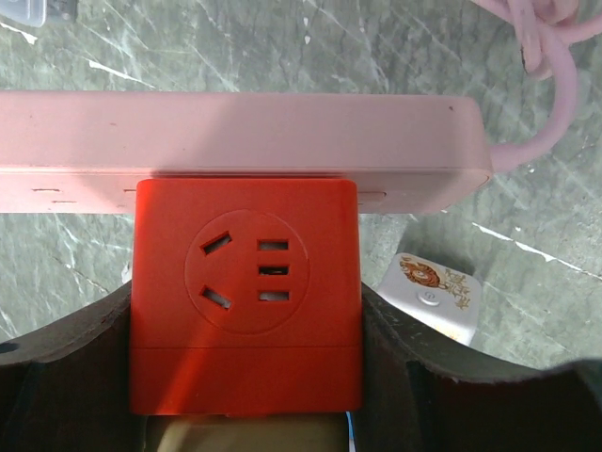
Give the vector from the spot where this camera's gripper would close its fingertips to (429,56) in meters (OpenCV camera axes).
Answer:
(0.091, -0.118, 0.094)

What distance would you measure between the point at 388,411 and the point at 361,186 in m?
0.065

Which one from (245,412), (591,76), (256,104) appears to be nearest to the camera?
(245,412)

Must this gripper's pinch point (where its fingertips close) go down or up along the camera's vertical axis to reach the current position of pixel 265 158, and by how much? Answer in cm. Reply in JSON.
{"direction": "up", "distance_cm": 3.7}

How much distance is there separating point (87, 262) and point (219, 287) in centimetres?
37.7

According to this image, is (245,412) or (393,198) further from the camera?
(393,198)

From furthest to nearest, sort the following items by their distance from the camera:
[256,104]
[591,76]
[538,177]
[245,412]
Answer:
[538,177] → [591,76] → [256,104] → [245,412]

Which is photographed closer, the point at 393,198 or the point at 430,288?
the point at 393,198

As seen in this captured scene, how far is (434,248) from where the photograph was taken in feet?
0.917

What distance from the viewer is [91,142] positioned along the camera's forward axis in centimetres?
10.6

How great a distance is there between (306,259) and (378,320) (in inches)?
0.89

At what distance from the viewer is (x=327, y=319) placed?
0.330 ft

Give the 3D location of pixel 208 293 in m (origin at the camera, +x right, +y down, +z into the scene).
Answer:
(-0.023, 0.017, 0.100)

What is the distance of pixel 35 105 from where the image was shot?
0.106 meters

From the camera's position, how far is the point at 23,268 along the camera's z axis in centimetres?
46.1

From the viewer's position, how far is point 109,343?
85 mm

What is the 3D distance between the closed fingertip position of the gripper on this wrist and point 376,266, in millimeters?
167

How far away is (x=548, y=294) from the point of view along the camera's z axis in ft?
0.865

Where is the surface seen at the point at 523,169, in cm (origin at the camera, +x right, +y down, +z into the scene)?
(12.9, -3.3, 24.5)

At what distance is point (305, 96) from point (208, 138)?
0.102ft

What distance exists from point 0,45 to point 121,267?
236mm

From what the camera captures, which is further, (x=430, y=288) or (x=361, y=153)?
(x=430, y=288)

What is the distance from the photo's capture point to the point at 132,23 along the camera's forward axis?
303 mm

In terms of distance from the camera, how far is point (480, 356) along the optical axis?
0.251ft

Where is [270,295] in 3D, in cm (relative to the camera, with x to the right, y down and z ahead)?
(-0.8, 1.7, 10.1)

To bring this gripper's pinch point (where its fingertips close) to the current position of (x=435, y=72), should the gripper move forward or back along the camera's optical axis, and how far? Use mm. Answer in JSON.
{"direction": "forward", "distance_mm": 96}

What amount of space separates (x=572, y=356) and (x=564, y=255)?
0.070 metres
